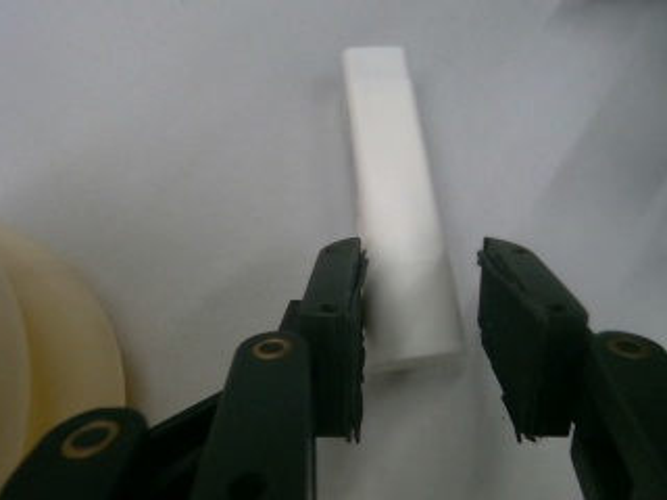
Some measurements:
Query: Along the viewing direction, how far away is the bar @ [403, 240]?
Result: 9.8 centimeters
Query: From the viewpoint of this shot, is the spot at pixel [428, 461] under 6 centimeters away? Write 1 for yes and 0 for no.
Result: 0
Query: camera to the spot at pixel [561, 480] longer than camera to the spot at pixel [578, 173]? Write 1 for yes and 0 for no.
Result: 0
